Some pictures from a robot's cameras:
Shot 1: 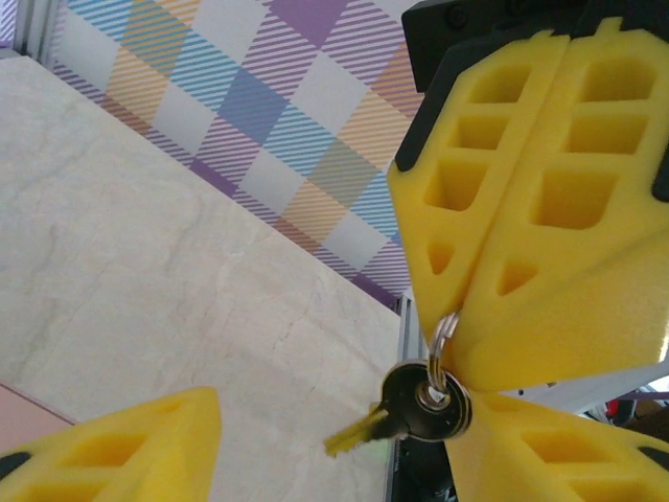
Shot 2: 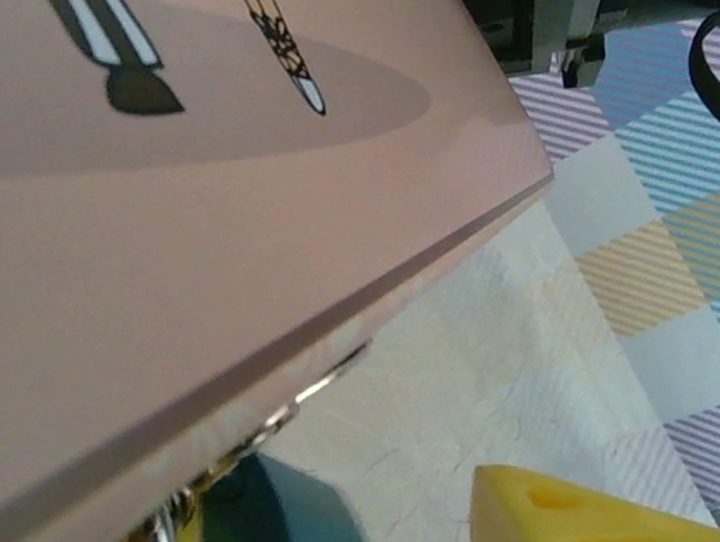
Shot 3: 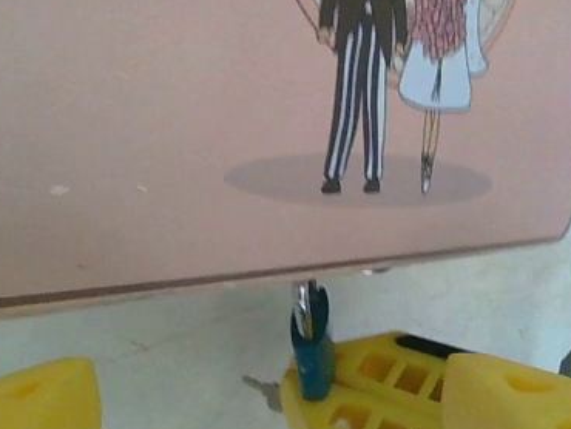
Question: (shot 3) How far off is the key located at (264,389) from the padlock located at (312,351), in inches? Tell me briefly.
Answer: Around 2.9 inches.

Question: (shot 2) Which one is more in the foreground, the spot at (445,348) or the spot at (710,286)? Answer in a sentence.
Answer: That would be the spot at (445,348).

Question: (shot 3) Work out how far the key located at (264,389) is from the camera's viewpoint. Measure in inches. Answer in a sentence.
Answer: Its depth is about 10.0 inches.

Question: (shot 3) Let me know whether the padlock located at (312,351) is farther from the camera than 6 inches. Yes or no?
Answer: Yes.

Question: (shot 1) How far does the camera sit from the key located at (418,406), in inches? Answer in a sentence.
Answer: It's about 2.7 inches away.

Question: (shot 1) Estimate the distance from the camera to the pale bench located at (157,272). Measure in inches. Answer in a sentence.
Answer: That's 18.8 inches.

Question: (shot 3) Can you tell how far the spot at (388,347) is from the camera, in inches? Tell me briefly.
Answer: Close to 8.0 inches.

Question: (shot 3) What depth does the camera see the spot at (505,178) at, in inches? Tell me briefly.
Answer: 7.5 inches from the camera.

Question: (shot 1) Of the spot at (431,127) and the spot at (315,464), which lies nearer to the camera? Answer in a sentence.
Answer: The spot at (431,127) is nearer the lens.

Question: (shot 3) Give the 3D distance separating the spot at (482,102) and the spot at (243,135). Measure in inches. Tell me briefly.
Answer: About 3.6 inches apart.

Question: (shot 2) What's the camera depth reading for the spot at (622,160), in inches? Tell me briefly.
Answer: Around 24.2 inches.

